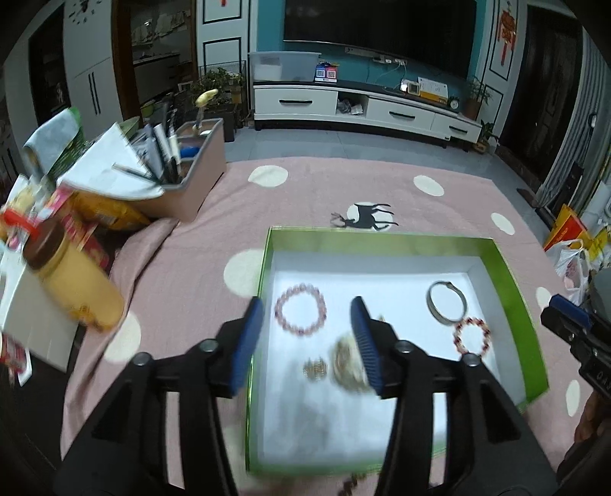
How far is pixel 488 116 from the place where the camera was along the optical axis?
65.41 inches

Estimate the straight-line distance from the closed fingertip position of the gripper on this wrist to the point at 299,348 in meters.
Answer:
0.10

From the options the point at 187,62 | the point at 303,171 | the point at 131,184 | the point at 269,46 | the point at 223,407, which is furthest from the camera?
the point at 187,62

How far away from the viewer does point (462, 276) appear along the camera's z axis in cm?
27.3

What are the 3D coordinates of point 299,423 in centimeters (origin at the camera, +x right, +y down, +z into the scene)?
(-0.5, 15.8, 15.9)

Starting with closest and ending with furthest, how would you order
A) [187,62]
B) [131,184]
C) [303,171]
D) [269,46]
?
[131,184] → [303,171] → [269,46] → [187,62]

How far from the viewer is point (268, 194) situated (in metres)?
0.37

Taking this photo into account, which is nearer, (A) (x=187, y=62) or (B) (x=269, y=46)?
(B) (x=269, y=46)

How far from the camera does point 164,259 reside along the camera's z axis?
0.883ft

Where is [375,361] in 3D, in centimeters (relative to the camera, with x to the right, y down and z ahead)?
(2.5, 4.3, 7.4)

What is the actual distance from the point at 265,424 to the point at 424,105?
80.29 inches

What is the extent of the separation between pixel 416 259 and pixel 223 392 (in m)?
0.25

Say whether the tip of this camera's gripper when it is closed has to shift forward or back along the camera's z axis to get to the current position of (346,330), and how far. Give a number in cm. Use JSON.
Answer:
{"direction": "forward", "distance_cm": 9.4}

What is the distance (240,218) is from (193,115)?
5.002 ft

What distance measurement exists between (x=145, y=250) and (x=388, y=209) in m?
0.37

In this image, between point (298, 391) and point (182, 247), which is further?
point (182, 247)

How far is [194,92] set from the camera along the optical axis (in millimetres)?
1350

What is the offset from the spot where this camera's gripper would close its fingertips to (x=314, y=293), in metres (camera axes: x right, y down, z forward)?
(0.010, 0.021, 0.121)

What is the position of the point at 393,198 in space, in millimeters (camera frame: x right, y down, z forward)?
(153, -75, 386)

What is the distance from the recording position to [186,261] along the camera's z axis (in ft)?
0.89

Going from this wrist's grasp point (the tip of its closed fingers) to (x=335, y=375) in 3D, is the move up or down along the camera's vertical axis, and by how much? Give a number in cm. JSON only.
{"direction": "down", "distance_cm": 8.9}

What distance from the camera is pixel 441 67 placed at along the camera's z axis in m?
1.37

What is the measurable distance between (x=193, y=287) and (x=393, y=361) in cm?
23.9

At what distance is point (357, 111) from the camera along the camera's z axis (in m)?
1.58

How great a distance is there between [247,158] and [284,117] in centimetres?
49.8

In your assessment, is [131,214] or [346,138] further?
[346,138]

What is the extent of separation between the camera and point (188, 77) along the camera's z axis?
252.9 centimetres
